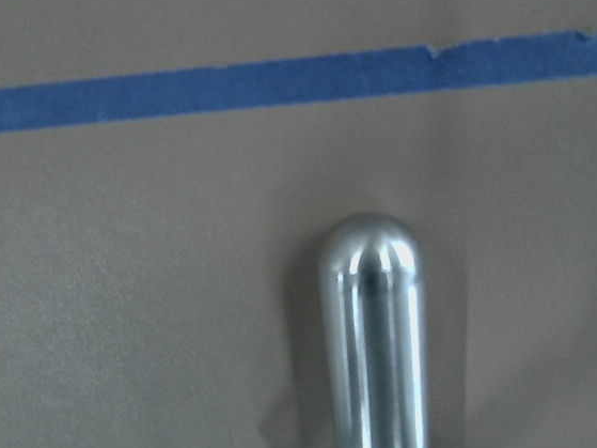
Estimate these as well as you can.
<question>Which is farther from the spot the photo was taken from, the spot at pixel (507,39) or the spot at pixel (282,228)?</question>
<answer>The farther one is the spot at pixel (282,228).</answer>
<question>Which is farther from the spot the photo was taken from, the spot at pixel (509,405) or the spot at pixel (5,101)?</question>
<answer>The farther one is the spot at pixel (509,405).</answer>
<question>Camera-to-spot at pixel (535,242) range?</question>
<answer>About 12.2 centimetres from the camera.</answer>
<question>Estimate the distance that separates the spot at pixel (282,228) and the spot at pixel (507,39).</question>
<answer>That's roughly 6.6 centimetres.</answer>
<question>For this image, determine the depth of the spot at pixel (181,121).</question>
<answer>11.5 centimetres or so.</answer>
